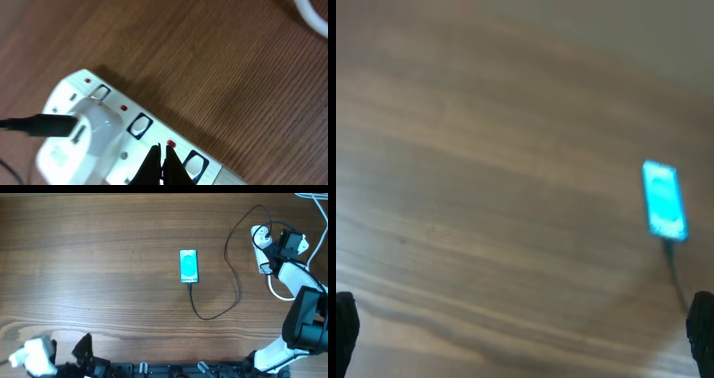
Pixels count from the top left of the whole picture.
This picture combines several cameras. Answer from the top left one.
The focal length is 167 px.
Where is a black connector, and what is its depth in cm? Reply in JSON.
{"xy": [46, 124], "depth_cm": 10.0}
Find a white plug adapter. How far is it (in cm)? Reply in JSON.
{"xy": [84, 134], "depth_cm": 11.6}
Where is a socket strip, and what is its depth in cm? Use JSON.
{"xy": [128, 146], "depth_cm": 13.8}
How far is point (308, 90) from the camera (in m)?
0.131
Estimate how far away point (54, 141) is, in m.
0.122
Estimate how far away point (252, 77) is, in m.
0.146
